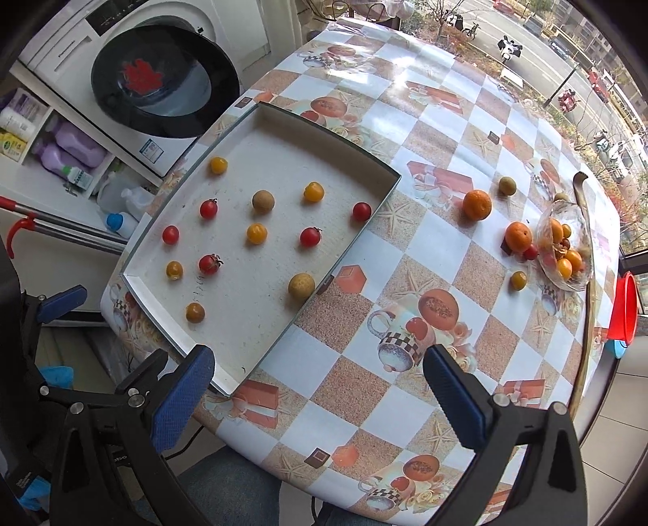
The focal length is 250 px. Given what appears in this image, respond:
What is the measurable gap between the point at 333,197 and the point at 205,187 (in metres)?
0.164

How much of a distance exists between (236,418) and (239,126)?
0.352 metres

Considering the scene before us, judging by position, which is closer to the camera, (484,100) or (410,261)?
(410,261)

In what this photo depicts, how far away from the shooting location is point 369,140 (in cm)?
27.6

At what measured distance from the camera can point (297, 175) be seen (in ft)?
0.890

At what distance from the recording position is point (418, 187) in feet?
0.867

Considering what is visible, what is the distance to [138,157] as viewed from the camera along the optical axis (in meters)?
0.689

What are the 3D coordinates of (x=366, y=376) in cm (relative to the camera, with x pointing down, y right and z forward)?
(10.5, 5.1, 24.3)

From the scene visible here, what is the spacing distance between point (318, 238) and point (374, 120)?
0.619ft

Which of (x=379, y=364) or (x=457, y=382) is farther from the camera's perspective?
(x=379, y=364)

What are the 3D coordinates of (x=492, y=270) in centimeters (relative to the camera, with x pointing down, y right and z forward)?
(-0.7, 21.0, 24.6)

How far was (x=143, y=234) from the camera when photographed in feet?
0.799

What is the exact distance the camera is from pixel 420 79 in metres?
0.288

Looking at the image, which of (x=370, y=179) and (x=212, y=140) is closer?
(x=370, y=179)

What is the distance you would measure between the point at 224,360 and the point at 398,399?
194 millimetres

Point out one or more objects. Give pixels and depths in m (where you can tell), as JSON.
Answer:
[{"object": "worktop", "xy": [409, 259], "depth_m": 0.255}, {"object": "glass bowl", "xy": [583, 283]}]

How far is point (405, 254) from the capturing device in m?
0.256

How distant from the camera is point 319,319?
25.4cm
